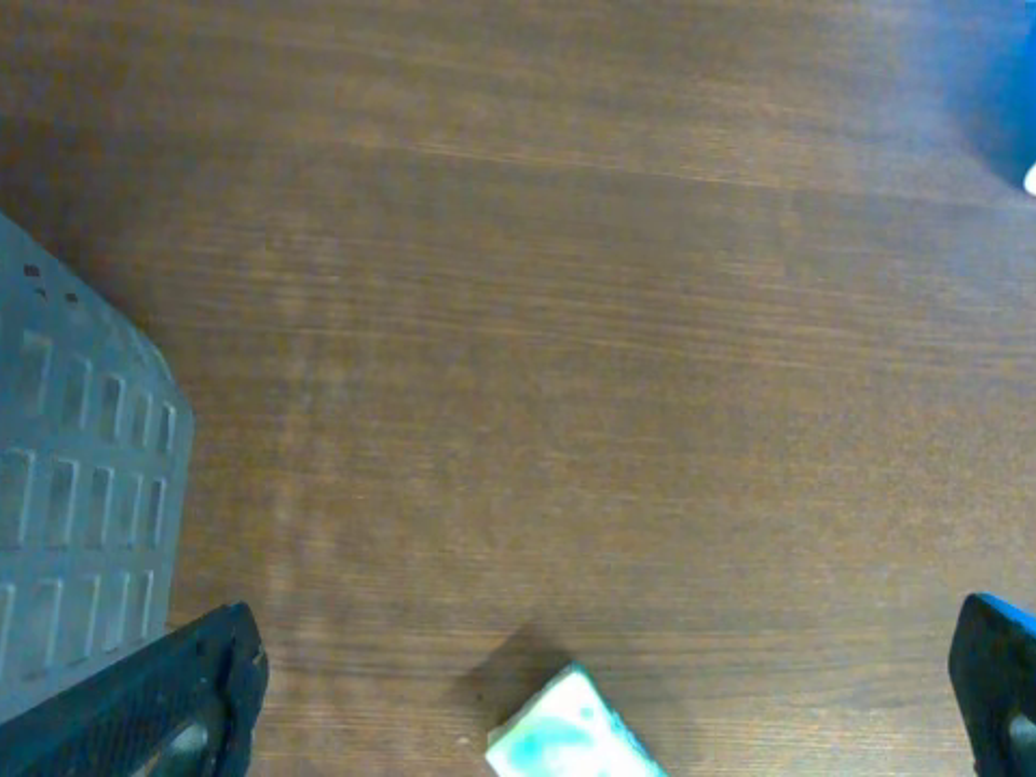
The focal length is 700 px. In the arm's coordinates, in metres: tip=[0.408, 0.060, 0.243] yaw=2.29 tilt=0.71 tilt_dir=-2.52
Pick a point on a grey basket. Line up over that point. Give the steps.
Grey basket: at (57, 417)
Where the gripper would land: (569, 587)
Gap right in the image ≈ -0.162 m
Gap up in the image ≈ 0.053 m
Image right, in the arm's axes = (cos(yaw), sin(yaw)) = (cos(2.29), sin(2.29)) = (-0.659, 0.752)
Image up, in the arm's axes = (-sin(yaw), cos(yaw)) = (-0.752, -0.659)
Move = gap right × image right + gap up × image up = -0.162 × (-0.659, 0.752) + 0.053 × (-0.752, -0.659) = (0.067, -0.157) m
Target = tip + move = (0.408, 0.060) + (0.067, -0.157) = (0.475, -0.097) m
Distance to move = √(0.067² + (-0.157)²) = 0.171 m
Already lined up (within 0.02 m)? 0.171 ≥ 0.02, so no
